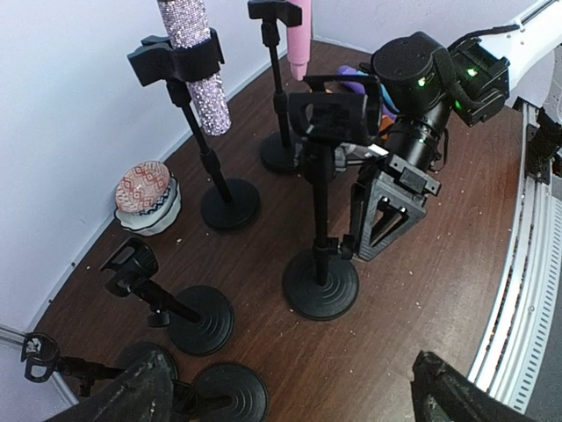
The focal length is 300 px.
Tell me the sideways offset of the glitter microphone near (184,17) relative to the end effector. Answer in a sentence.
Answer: To line the gripper up with the glitter microphone near (184,17), it needs to move 9.4 cm left.
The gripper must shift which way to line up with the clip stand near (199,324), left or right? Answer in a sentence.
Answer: Compared with the jaws, the clip stand near (199,324) is off to the left.
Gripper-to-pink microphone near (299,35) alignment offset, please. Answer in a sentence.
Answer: Pointing the fingers straight at the pink microphone near (299,35) calls for a shift of 1.0 cm right and 16.8 cm up.
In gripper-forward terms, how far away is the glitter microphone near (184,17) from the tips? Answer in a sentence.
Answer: The approach-axis offset between the TCP and the glitter microphone near (184,17) is 19.7 cm.
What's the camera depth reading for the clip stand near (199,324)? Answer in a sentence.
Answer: From where the picture was taken, the clip stand near (199,324) is about 40.7 cm away.
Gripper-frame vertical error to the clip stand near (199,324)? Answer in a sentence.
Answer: The up/down move of the end effector in its own frame that lines it up with the clip stand near (199,324) is 22.2 cm down.
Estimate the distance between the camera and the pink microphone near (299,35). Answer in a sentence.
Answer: The image puts the pink microphone near (299,35) at a depth of 33.7 cm.
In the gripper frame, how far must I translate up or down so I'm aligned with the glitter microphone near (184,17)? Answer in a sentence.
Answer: To bring the jaws onto the glitter microphone near (184,17) vertically in the wrist view, the gripper should travel 16.3 cm up.
